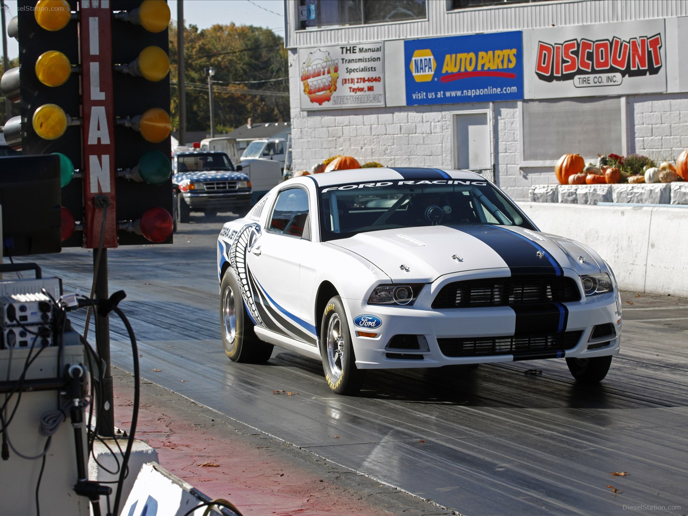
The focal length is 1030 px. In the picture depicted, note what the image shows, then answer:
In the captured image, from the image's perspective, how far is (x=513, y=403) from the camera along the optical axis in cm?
723

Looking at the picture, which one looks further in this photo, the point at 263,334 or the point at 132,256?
the point at 132,256

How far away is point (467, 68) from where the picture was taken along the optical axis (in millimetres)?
25625

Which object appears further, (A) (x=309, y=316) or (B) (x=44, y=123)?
(A) (x=309, y=316)

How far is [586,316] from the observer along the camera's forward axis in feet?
23.6

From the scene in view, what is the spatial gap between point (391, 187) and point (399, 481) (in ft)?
11.5

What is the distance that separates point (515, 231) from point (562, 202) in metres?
8.94

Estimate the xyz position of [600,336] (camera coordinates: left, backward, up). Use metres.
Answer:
(-1.83, -7.35, -0.56)

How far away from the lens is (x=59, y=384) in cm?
351

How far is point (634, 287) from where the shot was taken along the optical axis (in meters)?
13.5

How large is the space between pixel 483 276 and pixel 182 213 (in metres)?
23.7

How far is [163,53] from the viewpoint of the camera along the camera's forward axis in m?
5.21

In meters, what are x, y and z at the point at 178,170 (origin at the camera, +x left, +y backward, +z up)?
(5.06, -31.58, 2.68)

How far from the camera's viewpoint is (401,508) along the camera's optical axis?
4.93 meters

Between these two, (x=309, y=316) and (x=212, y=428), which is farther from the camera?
(x=309, y=316)

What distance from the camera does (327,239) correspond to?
802cm

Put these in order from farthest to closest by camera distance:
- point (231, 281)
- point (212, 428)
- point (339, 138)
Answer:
1. point (339, 138)
2. point (231, 281)
3. point (212, 428)

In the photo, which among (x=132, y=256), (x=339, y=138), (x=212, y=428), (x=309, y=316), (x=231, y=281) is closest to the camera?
(x=212, y=428)

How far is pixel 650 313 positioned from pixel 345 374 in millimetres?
5398

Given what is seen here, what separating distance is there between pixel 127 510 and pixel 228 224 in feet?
19.5

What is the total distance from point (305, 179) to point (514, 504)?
439cm

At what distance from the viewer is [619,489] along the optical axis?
5.19 metres

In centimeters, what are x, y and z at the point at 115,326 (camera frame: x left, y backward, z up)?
(253, -1146, -76)
